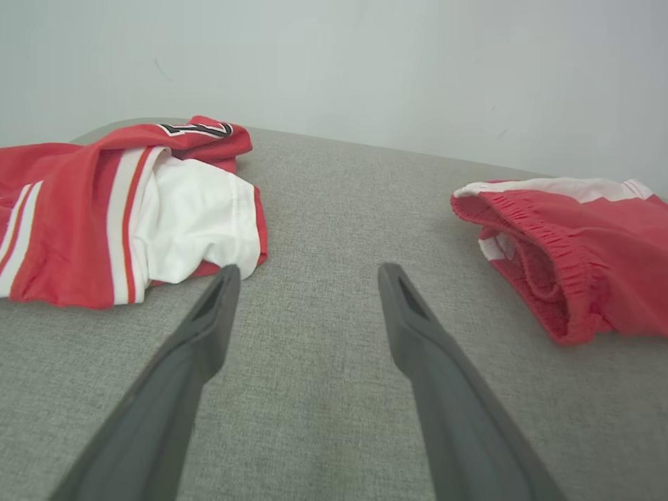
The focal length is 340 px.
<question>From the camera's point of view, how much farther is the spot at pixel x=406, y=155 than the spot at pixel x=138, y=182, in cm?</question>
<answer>Approximately 21.4 centimeters.</answer>
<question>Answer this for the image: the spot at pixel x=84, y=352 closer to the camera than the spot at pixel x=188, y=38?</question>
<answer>Yes.</answer>
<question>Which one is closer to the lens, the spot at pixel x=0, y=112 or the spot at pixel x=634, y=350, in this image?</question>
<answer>The spot at pixel x=634, y=350.</answer>
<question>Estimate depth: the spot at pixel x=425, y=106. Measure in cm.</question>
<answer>Approximately 56.6 centimeters.</answer>
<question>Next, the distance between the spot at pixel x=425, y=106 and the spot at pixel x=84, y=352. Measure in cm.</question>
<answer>Approximately 56.9 centimeters.</answer>
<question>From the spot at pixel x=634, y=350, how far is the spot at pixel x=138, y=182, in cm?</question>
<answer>Approximately 32.2 centimeters.</answer>
